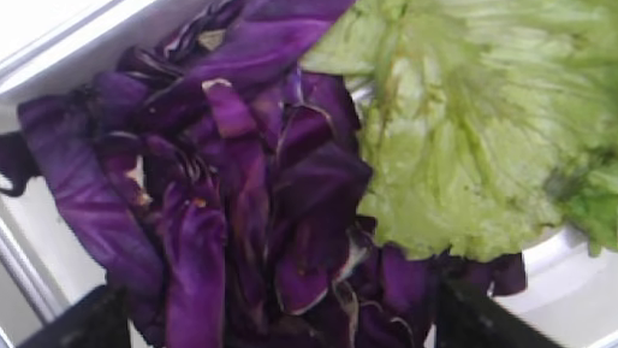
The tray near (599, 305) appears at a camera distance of nineteen centimetres.
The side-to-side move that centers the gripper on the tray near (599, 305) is ten centimetres right.
